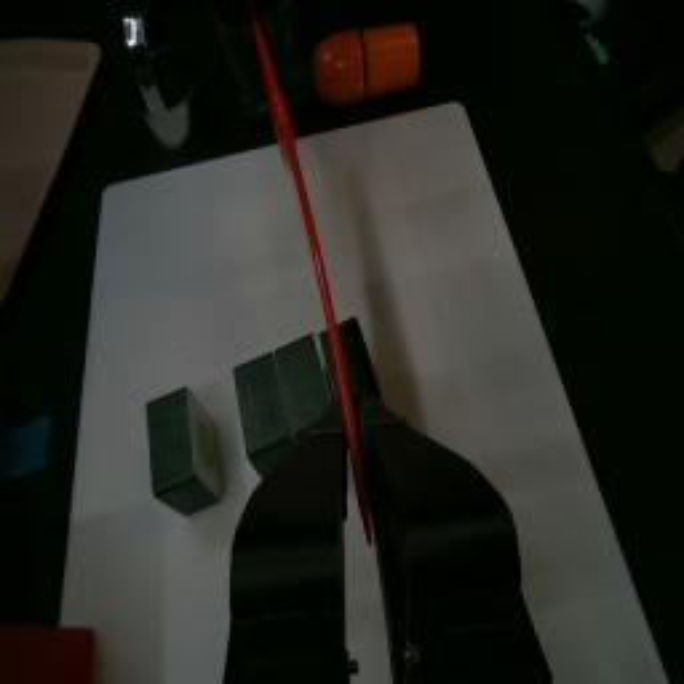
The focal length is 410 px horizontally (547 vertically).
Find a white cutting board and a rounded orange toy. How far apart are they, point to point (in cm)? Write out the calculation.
White cutting board: at (495, 321), depth ~ 20.6 cm
Rounded orange toy: at (372, 54), depth ~ 24.2 cm
Gap in the image plane ~ 13.4 cm
Depth gap = 24.2 - 20.6 = 3.6 cm
Straight-line distance = sqrt(gap in the image plane**2 + depth gap**2) = sqrt(13.4**2 + 3.6**2) = 13.9 cm
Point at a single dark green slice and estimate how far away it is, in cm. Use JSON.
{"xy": [183, 447], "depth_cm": 16.7}
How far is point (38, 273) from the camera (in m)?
0.241
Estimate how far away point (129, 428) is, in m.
0.203
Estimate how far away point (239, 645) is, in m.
0.068
